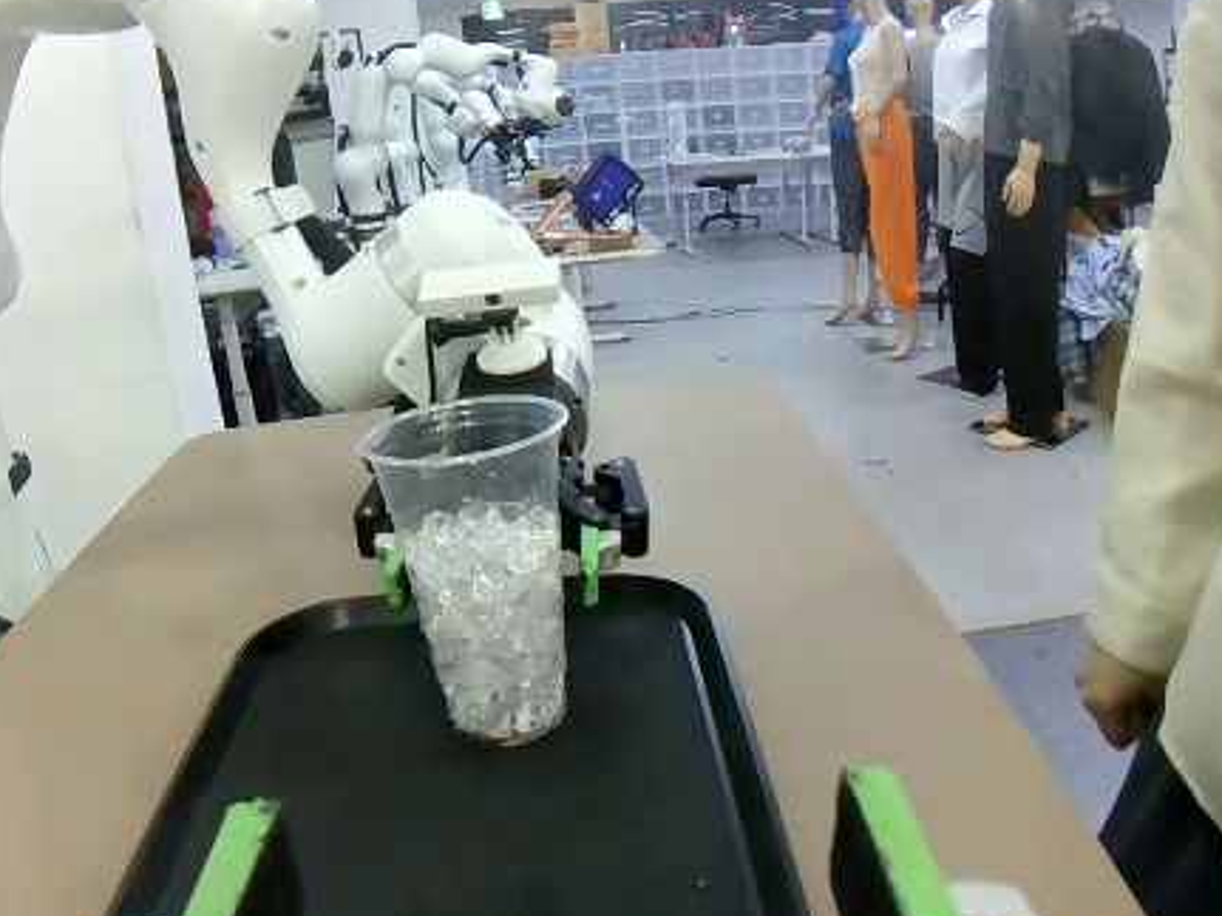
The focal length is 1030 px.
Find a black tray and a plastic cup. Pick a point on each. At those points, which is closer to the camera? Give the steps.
Black tray: at (602, 869), depth ≈ 36.4 cm
Plastic cup: at (469, 469), depth ≈ 40.6 cm
Depths: 36.4 < 40.6
Answer: black tray
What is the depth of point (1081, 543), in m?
2.43
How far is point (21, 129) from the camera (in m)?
1.77
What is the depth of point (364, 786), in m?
0.44
